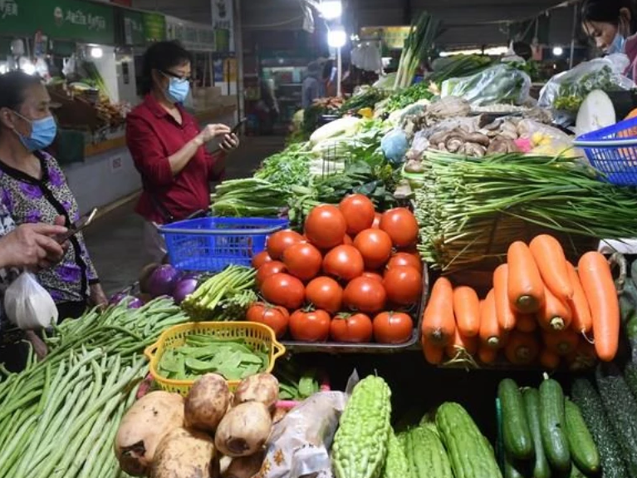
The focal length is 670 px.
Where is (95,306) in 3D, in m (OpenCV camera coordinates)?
(-1.13, 0.34, 3.36)

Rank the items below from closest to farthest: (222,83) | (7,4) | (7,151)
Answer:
(7,151), (7,4), (222,83)

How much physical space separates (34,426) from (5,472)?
0.20 meters

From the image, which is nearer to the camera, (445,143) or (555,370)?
(555,370)

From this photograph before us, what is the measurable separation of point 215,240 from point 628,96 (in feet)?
7.75

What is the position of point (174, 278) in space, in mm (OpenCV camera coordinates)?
(-658, 179, 3034)

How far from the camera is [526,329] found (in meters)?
2.10

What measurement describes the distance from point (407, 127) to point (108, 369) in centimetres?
285

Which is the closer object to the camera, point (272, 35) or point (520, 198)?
point (520, 198)

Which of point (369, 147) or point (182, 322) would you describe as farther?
point (369, 147)

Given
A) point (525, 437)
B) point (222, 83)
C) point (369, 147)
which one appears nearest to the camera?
point (525, 437)

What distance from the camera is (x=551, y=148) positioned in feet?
10.9

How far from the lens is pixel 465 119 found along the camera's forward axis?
410cm

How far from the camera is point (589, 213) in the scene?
7.84 feet

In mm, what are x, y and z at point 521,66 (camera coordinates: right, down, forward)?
(2109, -1788, 7081)

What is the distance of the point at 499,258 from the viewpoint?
249cm

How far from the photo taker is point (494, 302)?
218cm

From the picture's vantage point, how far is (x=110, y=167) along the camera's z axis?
11.7 m

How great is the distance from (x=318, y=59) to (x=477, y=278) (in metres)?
20.4

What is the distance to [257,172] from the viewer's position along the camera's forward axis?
4.19 m

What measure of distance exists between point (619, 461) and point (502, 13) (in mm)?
22069

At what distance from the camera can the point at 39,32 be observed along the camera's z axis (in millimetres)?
7713

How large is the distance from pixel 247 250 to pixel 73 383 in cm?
92
